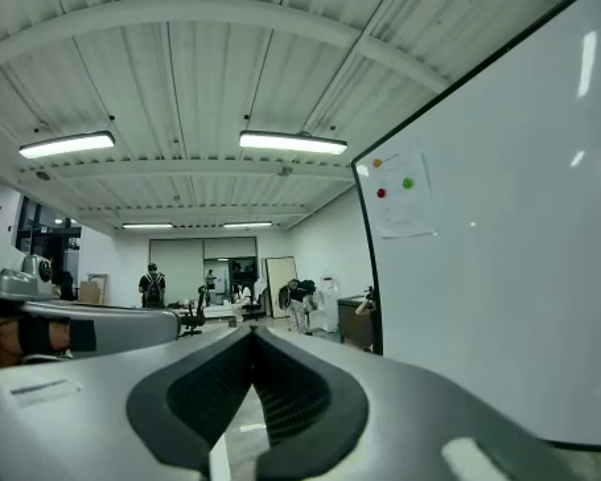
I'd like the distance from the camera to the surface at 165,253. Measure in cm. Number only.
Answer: 444
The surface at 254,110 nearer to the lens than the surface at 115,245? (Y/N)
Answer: Y
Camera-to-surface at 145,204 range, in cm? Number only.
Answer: 330
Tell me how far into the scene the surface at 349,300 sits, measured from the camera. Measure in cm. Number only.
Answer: 328
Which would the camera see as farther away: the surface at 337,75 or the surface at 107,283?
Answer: surface at 107,283
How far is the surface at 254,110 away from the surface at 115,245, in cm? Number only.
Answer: 528
